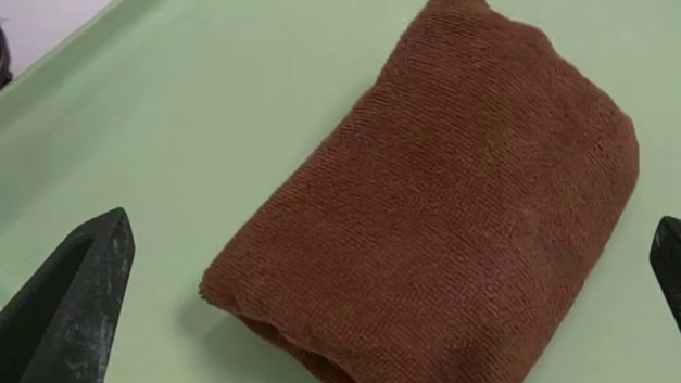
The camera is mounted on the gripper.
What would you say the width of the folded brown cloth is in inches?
4.7
